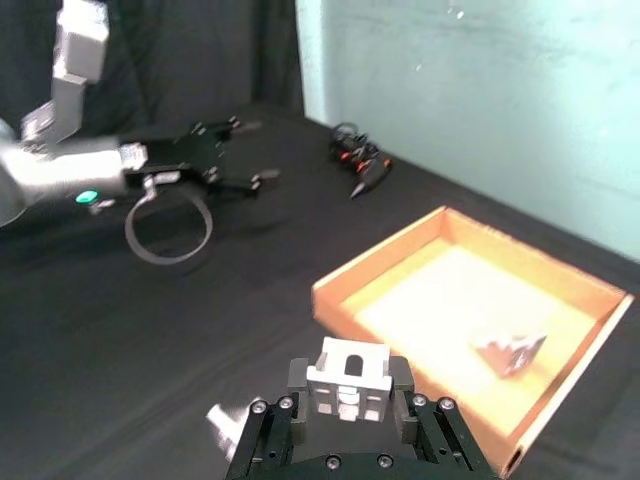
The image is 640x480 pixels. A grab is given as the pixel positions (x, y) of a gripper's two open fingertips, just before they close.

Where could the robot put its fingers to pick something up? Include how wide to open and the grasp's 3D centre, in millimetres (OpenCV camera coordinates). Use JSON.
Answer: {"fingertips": [[503, 320], [512, 394]], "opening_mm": 76, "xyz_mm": [156, 94, 325]}

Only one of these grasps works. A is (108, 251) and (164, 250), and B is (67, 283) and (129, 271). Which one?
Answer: A

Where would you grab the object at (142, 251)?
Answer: [[122, 243], [153, 242]]

